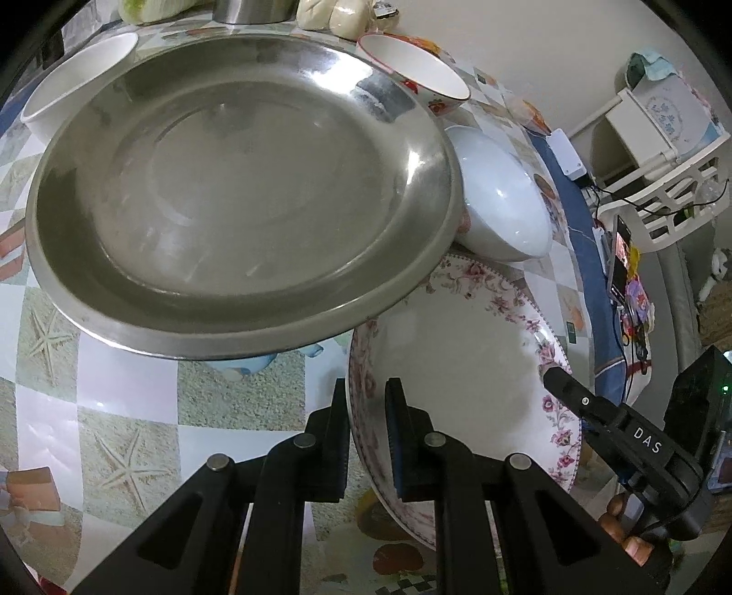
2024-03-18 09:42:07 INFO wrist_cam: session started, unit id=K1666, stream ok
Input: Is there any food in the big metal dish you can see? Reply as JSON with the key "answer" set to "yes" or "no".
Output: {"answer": "no"}
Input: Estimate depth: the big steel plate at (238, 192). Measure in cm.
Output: 12.1 cm
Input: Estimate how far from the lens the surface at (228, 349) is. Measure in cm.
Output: 7.0 cm
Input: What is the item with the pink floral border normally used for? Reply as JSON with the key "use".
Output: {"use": "serving food"}
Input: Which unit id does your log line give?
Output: K1666
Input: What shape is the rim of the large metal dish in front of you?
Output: Round
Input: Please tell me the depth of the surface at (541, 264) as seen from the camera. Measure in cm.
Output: 25.5 cm
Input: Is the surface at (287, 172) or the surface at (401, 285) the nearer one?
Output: the surface at (401, 285)
